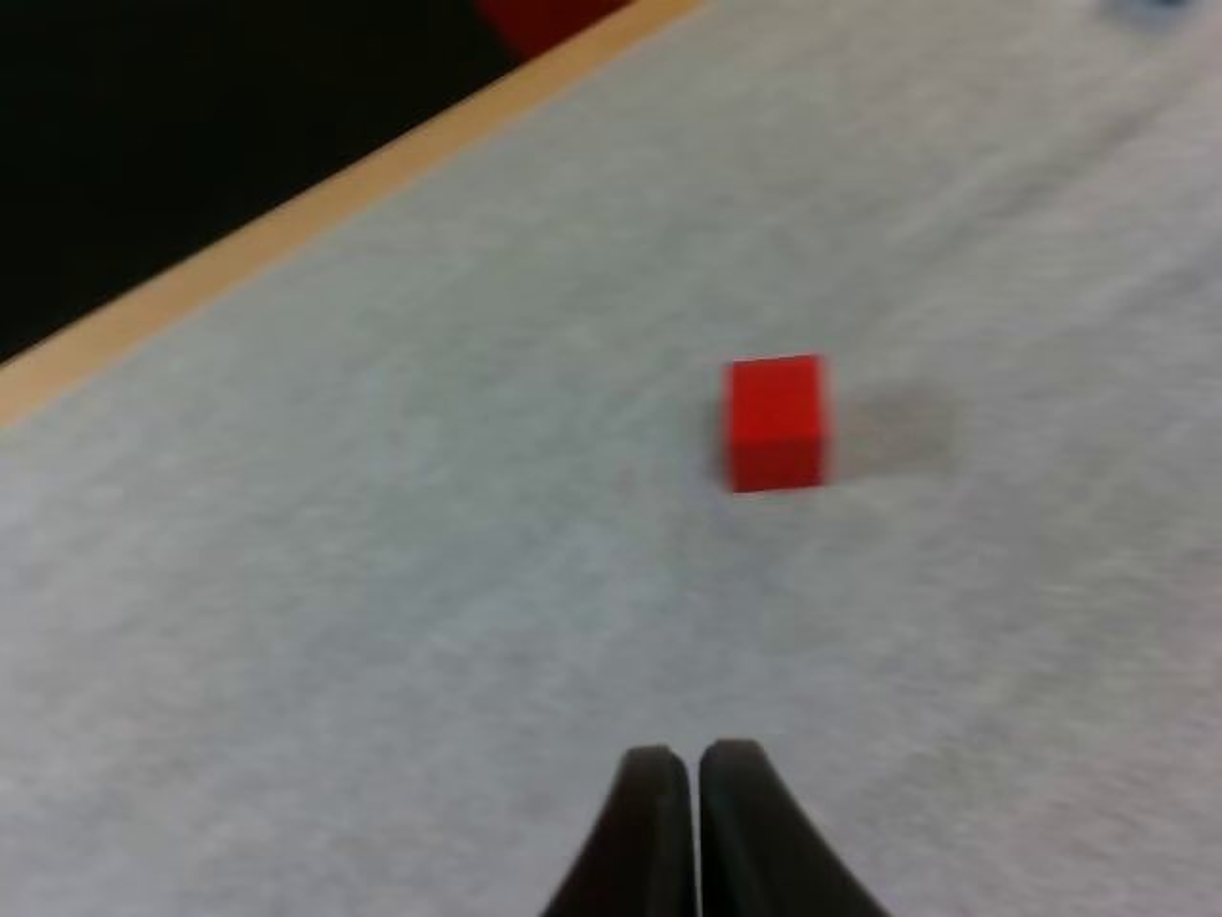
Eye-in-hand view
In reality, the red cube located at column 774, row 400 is 4 cm wide.
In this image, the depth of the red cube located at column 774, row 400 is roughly 44 cm.
